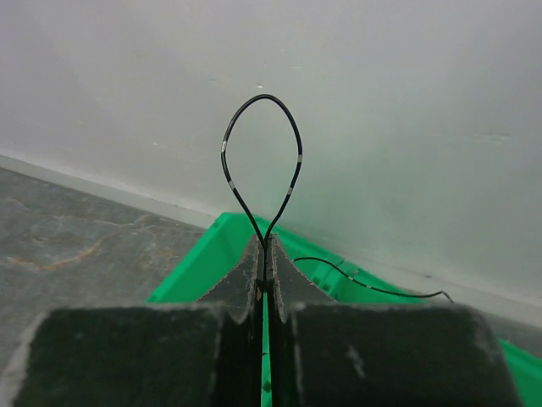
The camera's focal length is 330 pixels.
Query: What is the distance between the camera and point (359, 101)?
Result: around 9.5 inches
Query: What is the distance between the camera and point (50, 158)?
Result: around 19.9 inches
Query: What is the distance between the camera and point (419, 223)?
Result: around 12.3 inches
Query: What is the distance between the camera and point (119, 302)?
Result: around 14.6 inches
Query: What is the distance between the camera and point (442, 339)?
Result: around 1.3 inches
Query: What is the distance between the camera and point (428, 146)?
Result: around 9.7 inches
